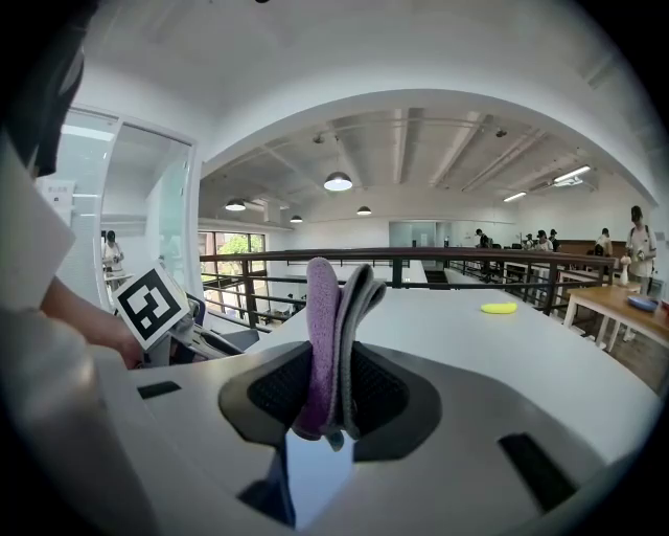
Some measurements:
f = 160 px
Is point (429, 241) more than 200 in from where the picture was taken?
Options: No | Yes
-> Yes
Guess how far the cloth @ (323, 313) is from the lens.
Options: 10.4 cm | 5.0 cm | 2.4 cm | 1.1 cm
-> 10.4 cm
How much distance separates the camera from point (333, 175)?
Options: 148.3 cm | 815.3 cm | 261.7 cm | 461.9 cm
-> 261.7 cm
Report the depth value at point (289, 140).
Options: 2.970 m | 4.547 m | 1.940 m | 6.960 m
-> 2.970 m
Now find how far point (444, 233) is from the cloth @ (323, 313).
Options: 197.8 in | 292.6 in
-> 292.6 in
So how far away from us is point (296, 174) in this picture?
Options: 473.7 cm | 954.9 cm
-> 473.7 cm
